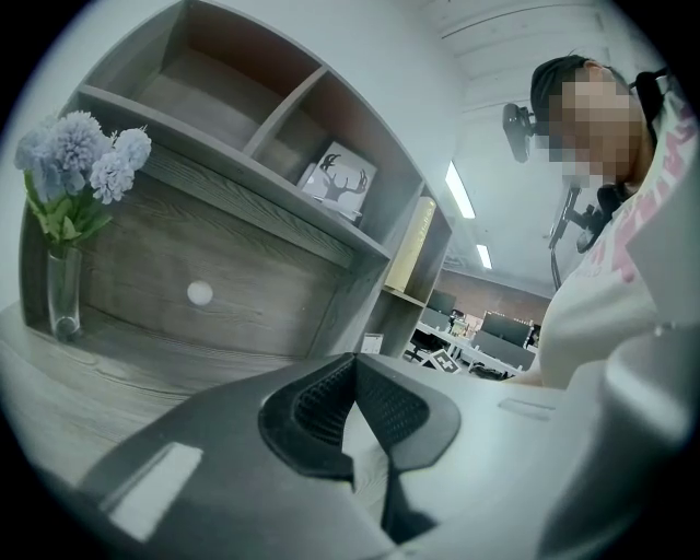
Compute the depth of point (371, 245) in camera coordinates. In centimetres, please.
30.5 centimetres

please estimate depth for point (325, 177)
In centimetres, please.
31.4 centimetres

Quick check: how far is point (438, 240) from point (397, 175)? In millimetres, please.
288 millimetres

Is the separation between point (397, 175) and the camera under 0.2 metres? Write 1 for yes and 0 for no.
0

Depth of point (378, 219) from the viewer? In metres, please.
0.415 metres

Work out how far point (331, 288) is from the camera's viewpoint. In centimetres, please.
43.8 centimetres

